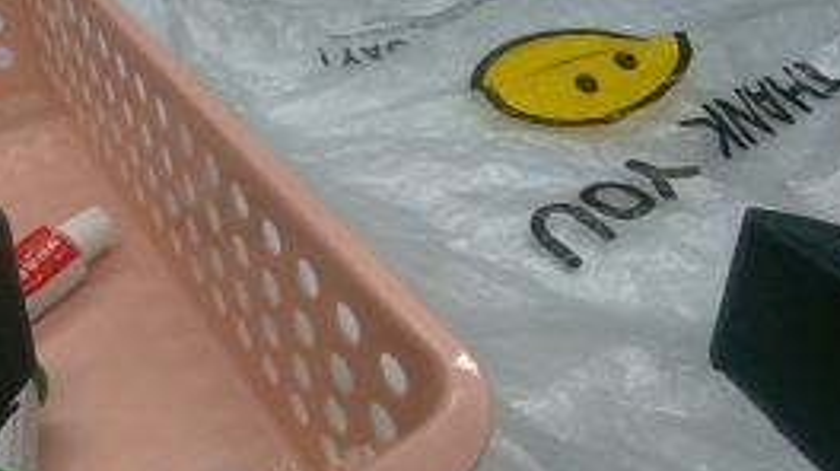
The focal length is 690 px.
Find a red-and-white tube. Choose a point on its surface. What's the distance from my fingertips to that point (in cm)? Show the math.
Where the fingertips would meet: at (368, 247), depth ≈ 10.8 cm
Red-and-white tube: at (58, 249), depth ≈ 21.9 cm
Forward = object depth − fingertip depth = 21.9 − 10.8 = 11.1 cm
Right of the fingertips ≈ -9.3 cm
Down from the fingertips ≈ -0.4 cm
Distance = √(forward² + right² + down²) = √(11.1² + (-9.3)² + (-0.4)²) = 14.5 cm
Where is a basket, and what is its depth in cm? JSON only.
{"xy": [268, 412], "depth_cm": 19.9}
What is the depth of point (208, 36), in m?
0.356
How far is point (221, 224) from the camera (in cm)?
18.1
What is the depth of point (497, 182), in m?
0.282
